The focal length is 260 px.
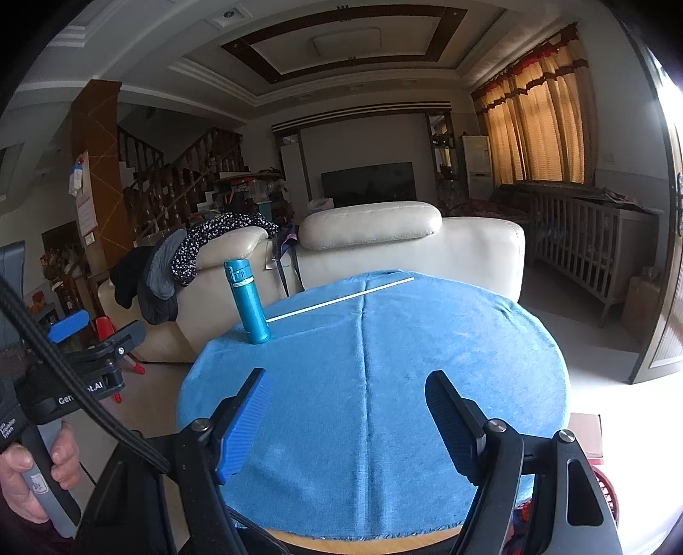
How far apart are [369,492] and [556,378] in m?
0.37

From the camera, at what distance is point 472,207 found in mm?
3322

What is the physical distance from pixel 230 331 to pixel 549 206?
2518mm

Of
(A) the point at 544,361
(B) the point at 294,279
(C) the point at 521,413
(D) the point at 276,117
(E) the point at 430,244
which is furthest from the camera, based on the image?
(D) the point at 276,117

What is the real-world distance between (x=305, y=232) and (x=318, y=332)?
42.7 centimetres

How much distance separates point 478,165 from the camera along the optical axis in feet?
11.56

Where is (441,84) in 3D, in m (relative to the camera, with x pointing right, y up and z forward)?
(1.621, 3.688, 3.096)

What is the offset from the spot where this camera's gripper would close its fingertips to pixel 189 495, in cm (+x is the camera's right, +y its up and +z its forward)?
(-4.2, -1.5, -8.4)

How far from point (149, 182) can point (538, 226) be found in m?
5.27

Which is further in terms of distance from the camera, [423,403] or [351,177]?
[351,177]

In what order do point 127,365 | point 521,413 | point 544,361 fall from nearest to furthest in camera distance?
point 521,413 → point 544,361 → point 127,365

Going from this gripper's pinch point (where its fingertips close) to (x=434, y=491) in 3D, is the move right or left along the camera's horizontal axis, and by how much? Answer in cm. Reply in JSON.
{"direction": "right", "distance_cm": 10.6}

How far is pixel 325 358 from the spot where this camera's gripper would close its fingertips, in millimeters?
419

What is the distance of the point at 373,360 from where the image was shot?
0.51 m

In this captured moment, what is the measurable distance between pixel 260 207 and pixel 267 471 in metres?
3.38

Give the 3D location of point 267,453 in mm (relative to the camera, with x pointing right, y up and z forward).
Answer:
(-116, -226, 330)

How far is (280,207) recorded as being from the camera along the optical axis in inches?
150.13

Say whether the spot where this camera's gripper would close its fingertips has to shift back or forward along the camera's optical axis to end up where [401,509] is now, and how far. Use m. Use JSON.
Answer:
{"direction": "forward", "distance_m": 0.101}

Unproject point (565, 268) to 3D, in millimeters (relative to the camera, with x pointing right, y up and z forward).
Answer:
(1854, 280, 1621)

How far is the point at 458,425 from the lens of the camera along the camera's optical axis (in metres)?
0.08

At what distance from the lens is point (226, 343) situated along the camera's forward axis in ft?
2.09

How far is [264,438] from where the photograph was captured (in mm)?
357

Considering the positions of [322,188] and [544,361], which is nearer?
[544,361]

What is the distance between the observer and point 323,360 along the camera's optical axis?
0.53m

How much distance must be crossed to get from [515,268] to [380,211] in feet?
1.82

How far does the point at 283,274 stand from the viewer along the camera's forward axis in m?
0.97

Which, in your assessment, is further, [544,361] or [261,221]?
[261,221]
